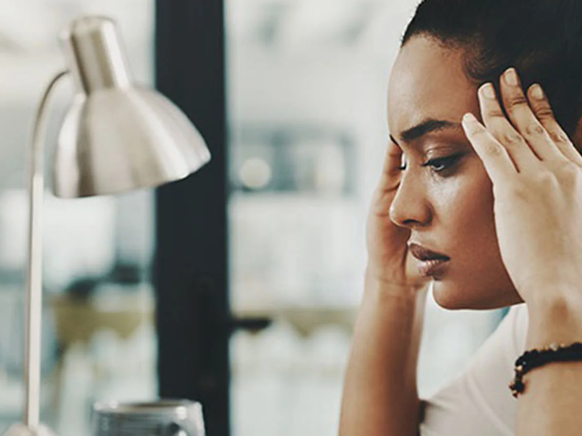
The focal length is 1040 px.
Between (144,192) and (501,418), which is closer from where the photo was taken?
(501,418)

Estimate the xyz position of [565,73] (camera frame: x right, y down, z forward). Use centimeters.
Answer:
(30, -16, 114)

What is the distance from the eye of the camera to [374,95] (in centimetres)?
220

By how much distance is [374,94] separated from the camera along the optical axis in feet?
7.21

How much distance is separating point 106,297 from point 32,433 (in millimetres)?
1043

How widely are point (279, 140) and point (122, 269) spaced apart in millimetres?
431

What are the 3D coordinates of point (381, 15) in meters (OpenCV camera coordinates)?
(0.19, -0.43, 2.22)

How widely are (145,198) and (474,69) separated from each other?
3.77ft

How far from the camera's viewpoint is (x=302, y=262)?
7.37 feet

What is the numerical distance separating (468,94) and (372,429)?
0.48 meters

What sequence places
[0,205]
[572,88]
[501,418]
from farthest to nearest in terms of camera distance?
[0,205] > [501,418] > [572,88]

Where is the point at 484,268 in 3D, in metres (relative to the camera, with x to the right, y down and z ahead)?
(0.22, 0.06, 1.20)

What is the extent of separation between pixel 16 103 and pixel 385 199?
1058 millimetres

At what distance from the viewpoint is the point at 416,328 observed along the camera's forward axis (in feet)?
4.64

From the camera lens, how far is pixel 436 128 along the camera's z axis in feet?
3.89

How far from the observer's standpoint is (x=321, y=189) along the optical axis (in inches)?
87.3

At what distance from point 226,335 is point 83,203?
0.41m

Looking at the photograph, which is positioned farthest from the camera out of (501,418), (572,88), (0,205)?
(0,205)

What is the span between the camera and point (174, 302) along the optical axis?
2179 mm

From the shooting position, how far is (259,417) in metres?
2.24

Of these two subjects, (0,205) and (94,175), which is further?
(0,205)

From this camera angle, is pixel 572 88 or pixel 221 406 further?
pixel 221 406

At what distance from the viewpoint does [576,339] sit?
1.01 m
